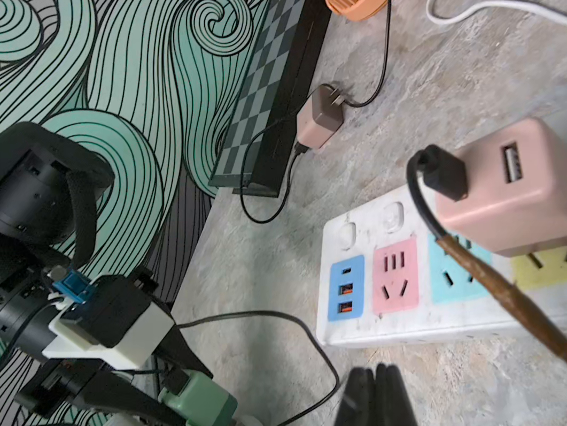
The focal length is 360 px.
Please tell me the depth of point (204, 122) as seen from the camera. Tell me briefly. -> The distance from the camera to point (204, 122) is 675 mm.
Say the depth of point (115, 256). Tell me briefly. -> The distance between the lens and point (115, 256) is 681 mm.
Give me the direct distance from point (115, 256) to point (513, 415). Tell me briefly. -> The estimated distance from point (513, 415) to point (115, 256) is 646 mm.
